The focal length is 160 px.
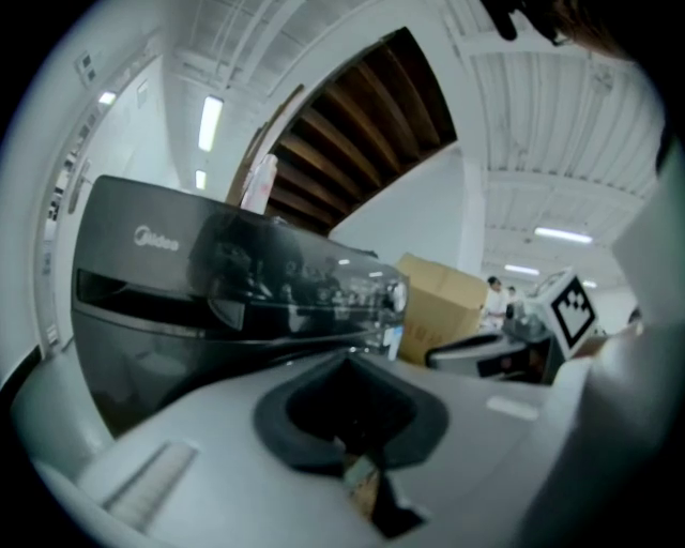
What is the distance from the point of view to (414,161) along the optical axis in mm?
1475

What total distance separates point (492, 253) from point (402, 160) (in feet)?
15.368

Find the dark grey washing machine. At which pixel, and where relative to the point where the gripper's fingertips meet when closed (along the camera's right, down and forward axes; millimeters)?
(203, 273), offset (-135, -54, 10)

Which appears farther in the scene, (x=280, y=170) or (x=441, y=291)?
(x=280, y=170)

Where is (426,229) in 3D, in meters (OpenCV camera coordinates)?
(0.831, -0.450, 1.467)

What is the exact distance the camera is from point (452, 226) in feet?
4.332

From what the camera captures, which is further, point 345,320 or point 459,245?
point 459,245

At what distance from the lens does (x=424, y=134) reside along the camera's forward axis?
47.48 inches

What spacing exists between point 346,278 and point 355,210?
194.0 cm

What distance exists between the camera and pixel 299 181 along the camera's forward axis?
56.71 inches

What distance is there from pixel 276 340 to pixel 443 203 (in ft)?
5.849

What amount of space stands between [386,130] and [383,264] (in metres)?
1.628

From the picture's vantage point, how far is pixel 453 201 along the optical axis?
1308mm

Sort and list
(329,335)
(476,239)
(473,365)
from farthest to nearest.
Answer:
(476,239) > (329,335) > (473,365)

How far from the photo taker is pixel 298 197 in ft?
5.526

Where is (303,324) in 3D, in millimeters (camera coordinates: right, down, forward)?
(-49, 63, 191)

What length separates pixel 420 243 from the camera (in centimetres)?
150.3

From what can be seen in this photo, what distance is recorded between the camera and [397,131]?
1157mm
